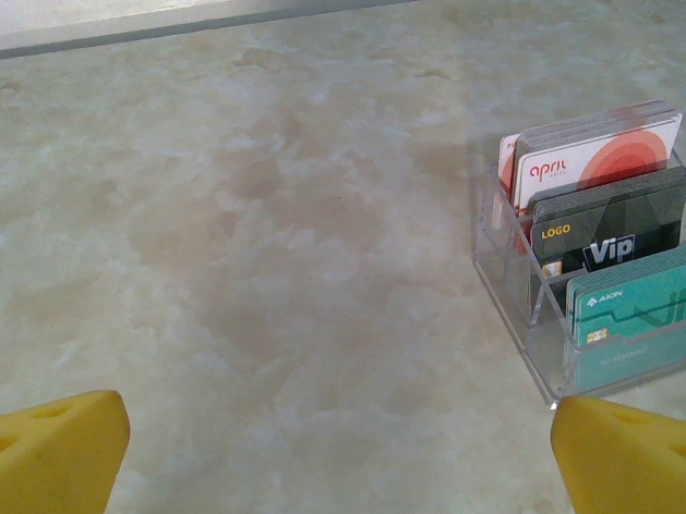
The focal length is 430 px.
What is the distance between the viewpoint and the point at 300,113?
0.340 metres

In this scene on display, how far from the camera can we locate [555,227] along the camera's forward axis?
20.7 centimetres

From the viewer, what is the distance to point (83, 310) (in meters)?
0.254

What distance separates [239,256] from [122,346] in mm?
85

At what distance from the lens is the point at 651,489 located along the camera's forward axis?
67 millimetres

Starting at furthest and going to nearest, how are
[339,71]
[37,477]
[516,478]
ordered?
[339,71] → [516,478] → [37,477]

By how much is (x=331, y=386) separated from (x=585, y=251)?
14.6 cm

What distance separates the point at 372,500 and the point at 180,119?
0.301 metres

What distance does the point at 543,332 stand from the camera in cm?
21.2

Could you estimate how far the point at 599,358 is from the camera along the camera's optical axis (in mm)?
201

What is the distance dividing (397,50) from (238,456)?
0.345 meters

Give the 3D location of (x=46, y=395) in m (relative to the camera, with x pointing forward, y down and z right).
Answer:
(0.228, 0.076, -0.161)

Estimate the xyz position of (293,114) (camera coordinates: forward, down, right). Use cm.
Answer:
(33.9, -11.3, -3.9)

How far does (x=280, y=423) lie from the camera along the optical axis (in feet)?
0.719

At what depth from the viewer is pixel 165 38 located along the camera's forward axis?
399mm

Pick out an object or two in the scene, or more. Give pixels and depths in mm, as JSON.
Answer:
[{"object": "table", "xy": [265, 212], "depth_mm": 290}]

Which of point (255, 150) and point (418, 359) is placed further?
point (255, 150)

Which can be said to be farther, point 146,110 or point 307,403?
point 146,110
